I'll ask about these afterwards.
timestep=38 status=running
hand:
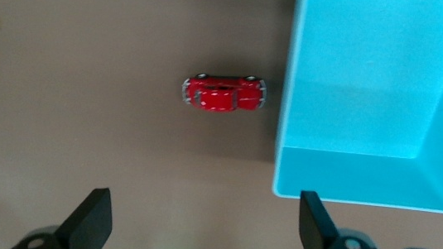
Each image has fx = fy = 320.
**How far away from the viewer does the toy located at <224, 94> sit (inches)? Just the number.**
16.7

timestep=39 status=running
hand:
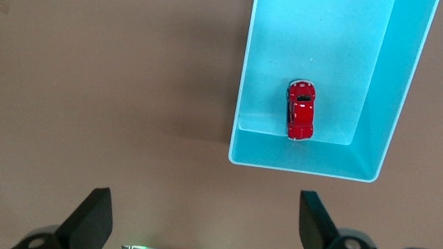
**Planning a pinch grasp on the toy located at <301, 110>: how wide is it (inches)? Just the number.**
1.7

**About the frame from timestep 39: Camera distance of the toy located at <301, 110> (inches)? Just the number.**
21.2

